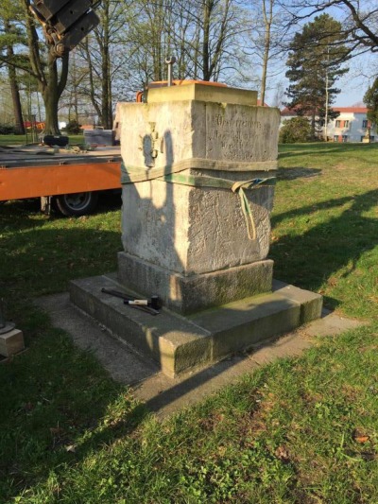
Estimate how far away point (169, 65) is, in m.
3.797
